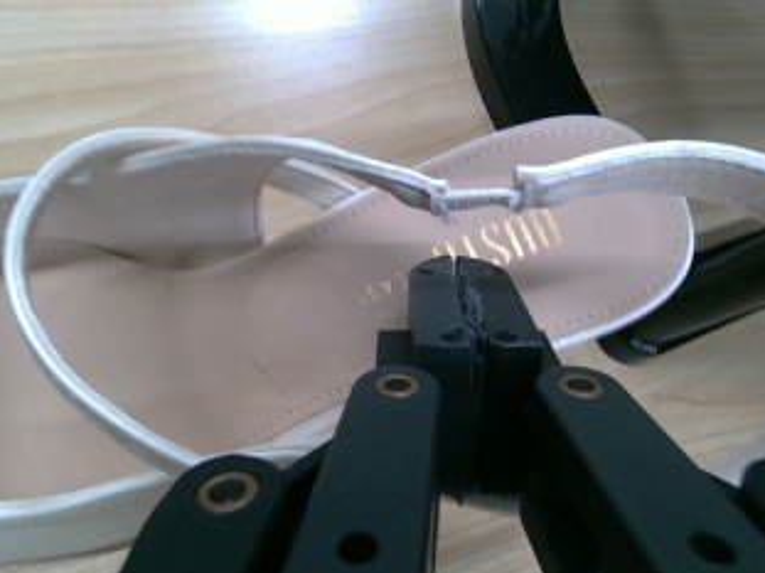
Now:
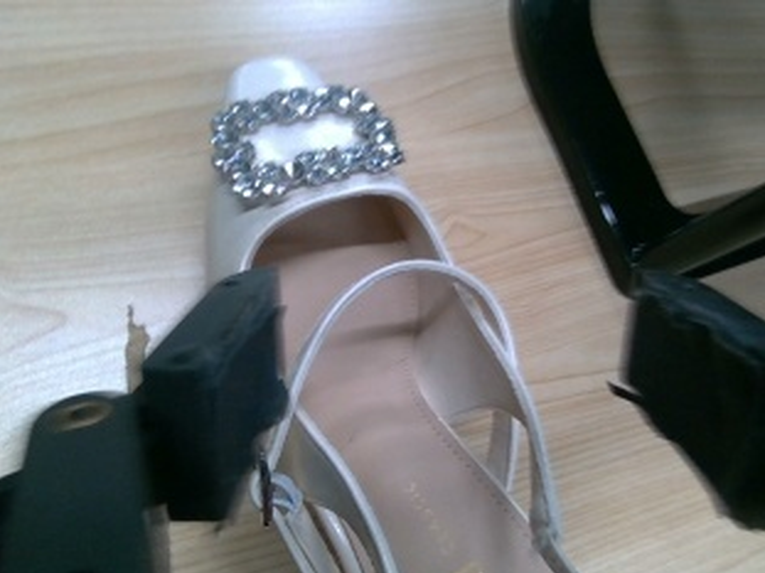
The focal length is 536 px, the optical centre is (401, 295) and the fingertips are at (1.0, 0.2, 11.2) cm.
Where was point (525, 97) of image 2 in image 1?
[483, 112]
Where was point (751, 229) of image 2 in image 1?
[757, 293]
